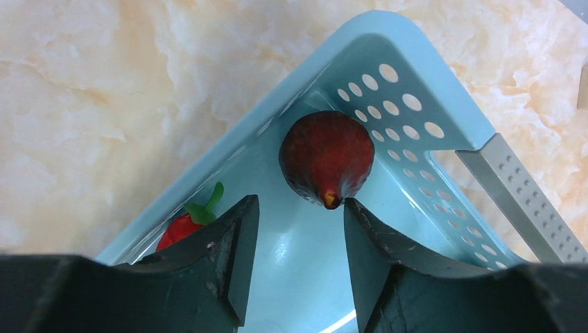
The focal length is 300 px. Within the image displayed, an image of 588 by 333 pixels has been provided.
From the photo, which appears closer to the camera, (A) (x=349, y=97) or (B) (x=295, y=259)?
(A) (x=349, y=97)

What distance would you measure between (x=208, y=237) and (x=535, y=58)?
24.3 cm

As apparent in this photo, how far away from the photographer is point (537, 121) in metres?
0.211

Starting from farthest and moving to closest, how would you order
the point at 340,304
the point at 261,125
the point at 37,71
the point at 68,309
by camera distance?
the point at 340,304
the point at 37,71
the point at 261,125
the point at 68,309

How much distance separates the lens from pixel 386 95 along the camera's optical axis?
4.99 inches

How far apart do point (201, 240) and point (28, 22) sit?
0.156 meters

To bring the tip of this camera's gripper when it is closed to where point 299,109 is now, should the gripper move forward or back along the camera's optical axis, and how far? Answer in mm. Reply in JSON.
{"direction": "forward", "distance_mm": 27}

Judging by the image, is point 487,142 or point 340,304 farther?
point 340,304

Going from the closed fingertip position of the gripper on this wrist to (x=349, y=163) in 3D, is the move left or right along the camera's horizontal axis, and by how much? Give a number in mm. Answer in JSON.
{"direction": "right", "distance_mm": 24}

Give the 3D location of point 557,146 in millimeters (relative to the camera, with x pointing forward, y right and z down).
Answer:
(216, 189, -15)

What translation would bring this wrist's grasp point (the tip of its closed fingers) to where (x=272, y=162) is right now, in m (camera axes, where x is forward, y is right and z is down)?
(0.028, -0.016, -0.022)

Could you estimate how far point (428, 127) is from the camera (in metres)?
0.121

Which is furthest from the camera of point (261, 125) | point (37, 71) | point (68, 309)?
point (37, 71)

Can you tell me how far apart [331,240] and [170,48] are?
0.146 meters

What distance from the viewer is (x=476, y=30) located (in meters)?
0.196

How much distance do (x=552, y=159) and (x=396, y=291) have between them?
0.226 m

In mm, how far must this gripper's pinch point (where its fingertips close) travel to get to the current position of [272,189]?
34

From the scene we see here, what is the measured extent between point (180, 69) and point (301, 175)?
92mm

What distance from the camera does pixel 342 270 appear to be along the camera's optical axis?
192mm

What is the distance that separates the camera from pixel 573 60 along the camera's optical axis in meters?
0.211

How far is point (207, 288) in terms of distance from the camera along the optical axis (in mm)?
71

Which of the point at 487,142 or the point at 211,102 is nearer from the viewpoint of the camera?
the point at 487,142

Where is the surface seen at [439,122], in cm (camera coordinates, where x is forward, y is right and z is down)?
(11.3, 5.3, -1.7)

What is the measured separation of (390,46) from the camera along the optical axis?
101 millimetres

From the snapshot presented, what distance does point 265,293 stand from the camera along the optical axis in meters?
0.185

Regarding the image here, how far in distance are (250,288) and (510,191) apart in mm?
146

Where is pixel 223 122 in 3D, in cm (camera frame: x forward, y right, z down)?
(17.3, -4.3, -2.5)
